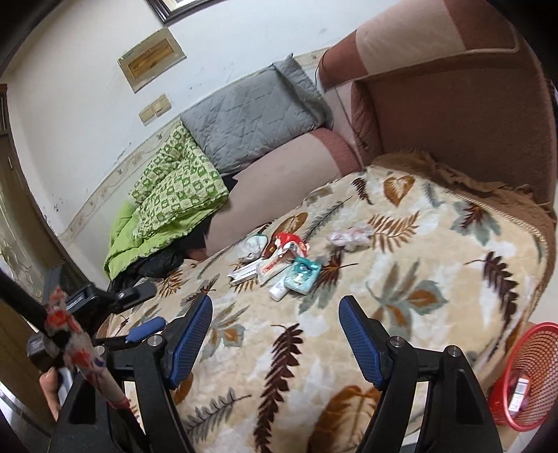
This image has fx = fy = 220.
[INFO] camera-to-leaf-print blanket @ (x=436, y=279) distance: 265mm
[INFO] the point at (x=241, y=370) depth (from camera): 320mm
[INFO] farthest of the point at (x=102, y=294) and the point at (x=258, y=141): the point at (x=258, y=141)
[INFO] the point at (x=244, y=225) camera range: 798mm
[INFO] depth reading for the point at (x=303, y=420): 211mm
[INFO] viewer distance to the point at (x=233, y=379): 310mm
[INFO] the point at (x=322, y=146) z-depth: 772mm
